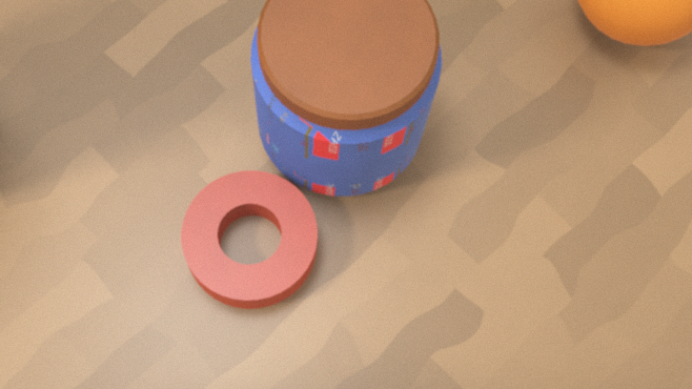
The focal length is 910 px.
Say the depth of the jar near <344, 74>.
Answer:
40.0 cm
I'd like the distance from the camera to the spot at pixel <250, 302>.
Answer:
44.7 cm
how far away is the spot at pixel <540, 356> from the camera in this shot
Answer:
45.8 cm
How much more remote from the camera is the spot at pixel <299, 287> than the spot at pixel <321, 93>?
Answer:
6.8 cm
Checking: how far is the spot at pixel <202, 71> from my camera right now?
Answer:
50.4 cm
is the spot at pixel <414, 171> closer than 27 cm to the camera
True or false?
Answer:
false
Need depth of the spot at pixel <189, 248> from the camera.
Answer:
44.9 cm
